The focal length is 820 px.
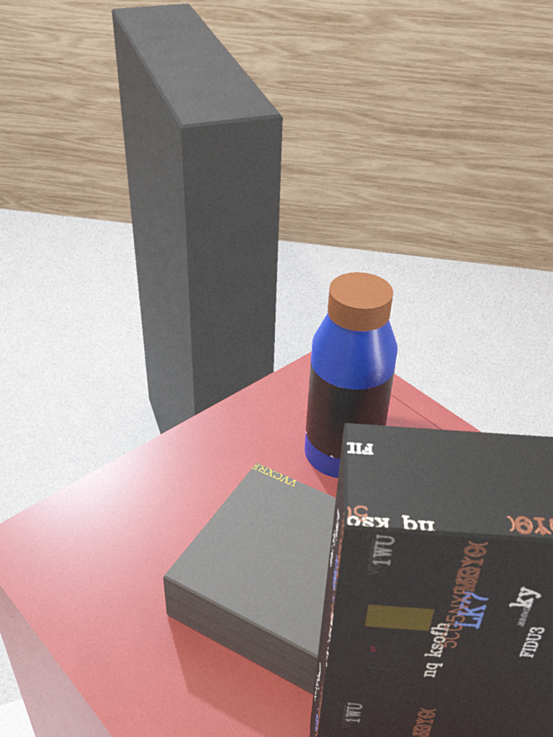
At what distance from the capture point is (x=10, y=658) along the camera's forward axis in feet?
1.496

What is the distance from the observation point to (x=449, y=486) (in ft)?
0.681

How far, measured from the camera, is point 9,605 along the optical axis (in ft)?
1.262

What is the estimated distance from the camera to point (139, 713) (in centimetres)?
33.4

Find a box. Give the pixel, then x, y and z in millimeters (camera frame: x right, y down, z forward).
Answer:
[260, 574], at (-7, 89, 353)

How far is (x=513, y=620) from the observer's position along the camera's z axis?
0.217 m

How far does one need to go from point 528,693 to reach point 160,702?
16.3cm

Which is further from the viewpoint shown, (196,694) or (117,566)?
(117,566)

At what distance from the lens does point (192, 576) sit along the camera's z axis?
351 mm

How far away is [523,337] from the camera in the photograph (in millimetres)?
2572

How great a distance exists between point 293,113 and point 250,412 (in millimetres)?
2347

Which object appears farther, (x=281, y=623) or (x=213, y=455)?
(x=213, y=455)

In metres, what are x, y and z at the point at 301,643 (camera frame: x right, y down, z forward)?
(0.010, 0.110, 0.328)

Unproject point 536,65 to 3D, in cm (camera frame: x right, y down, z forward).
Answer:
(77.2, -90.0, 244.0)

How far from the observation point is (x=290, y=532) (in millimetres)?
371

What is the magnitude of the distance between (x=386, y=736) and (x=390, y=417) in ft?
0.764

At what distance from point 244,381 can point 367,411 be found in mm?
1174

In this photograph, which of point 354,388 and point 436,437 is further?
point 354,388
